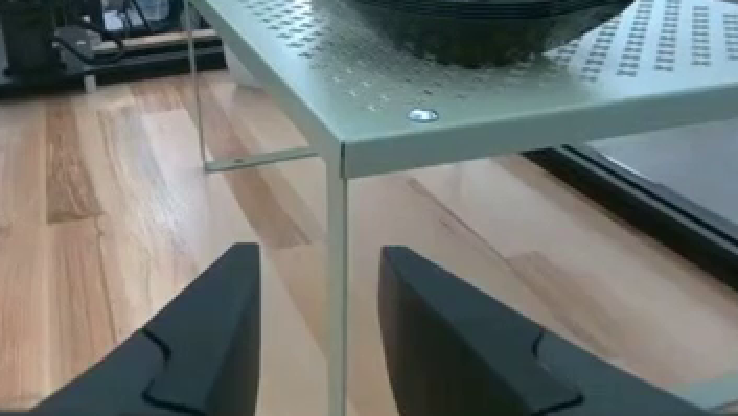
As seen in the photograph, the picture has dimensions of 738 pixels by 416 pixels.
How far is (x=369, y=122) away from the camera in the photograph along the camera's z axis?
198mm

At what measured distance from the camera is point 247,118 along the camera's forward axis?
1.907 feet

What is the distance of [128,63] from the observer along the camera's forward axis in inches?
26.35

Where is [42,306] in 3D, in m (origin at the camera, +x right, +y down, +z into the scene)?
(-0.174, 0.054, 0.346)

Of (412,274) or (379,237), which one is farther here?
(379,237)

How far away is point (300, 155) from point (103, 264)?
0.600 ft

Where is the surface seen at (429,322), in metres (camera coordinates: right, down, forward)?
(0.007, 0.014, 0.086)

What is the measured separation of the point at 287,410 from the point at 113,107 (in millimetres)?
395

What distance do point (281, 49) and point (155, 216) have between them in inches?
8.62

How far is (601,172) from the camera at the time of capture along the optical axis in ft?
1.601

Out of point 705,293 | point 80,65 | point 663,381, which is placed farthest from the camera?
point 80,65

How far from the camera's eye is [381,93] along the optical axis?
21.8cm

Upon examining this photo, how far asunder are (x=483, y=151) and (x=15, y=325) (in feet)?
0.850

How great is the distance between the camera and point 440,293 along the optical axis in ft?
0.296

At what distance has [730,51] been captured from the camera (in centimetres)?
27.0

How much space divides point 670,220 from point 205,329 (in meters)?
0.413

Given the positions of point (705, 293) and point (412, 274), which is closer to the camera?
point (412, 274)

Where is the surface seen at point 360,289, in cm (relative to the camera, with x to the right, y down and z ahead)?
(-0.6, 4.4, 37.8)

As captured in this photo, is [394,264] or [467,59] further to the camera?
[467,59]

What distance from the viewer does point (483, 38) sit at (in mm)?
238

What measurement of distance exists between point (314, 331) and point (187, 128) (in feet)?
0.901

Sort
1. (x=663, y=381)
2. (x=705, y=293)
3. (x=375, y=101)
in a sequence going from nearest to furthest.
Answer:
(x=375, y=101) < (x=663, y=381) < (x=705, y=293)

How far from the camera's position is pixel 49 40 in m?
0.636
